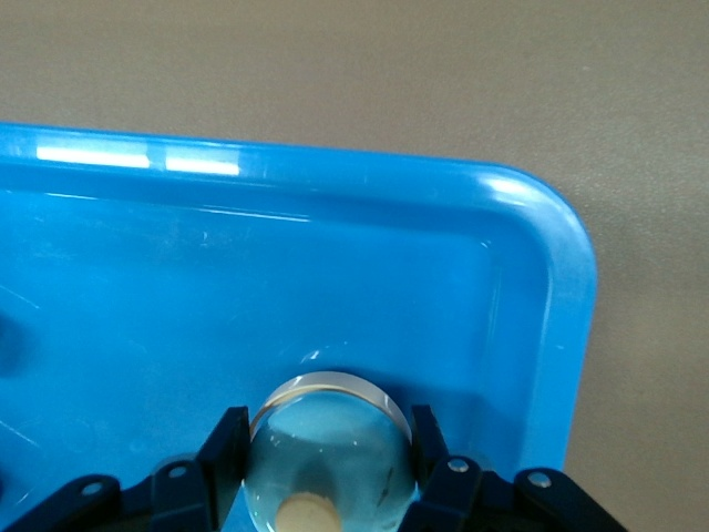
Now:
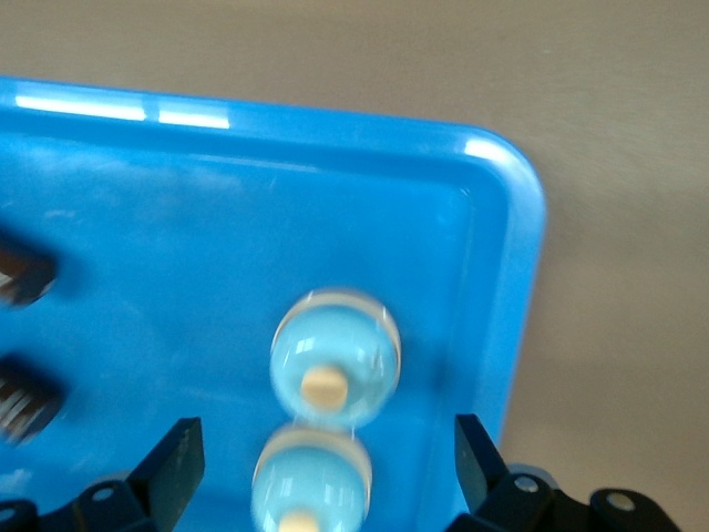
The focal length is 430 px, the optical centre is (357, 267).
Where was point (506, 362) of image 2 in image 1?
hidden
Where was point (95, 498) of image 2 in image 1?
on the gripper
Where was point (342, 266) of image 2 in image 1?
[335, 337]
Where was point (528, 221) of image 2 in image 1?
[576, 286]
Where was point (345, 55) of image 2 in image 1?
[333, 81]
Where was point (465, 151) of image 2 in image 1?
[488, 196]
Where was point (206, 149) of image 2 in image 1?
[167, 196]
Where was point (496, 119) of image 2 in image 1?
[524, 153]
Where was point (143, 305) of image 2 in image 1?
[96, 381]
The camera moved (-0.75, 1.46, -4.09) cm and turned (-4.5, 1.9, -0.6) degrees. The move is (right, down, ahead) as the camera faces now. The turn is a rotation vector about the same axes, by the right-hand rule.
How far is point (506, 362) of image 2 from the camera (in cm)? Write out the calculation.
Match in image 1: hidden, so can't triangulate
Estimated depth ≈ 18.2 cm
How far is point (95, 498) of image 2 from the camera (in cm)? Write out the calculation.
Match in image 1: it moves with the camera, so can't triangulate
Estimated depth ≈ 10.1 cm
